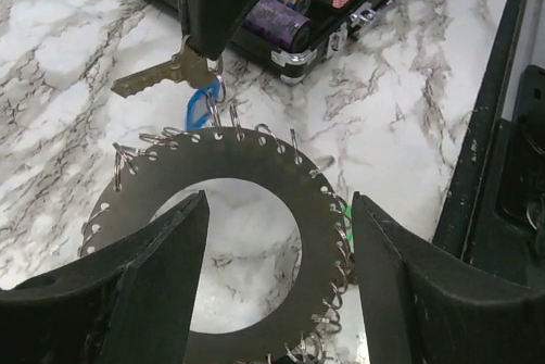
How far is the key located at (x=147, y=82) laterally from where the fingertips are?
(A) right by 0.053 m
(B) left by 0.053 m
(B)
how far is the black rail located at (x=477, y=148) in front of gripper along the direction its pointing
(A) 0.081 m
(B) 0.162 m
(C) 0.040 m
(B)
Is the black rail located at (x=477, y=148) rightward of where the gripper currently is?
(A) No
(B) Yes
(B)
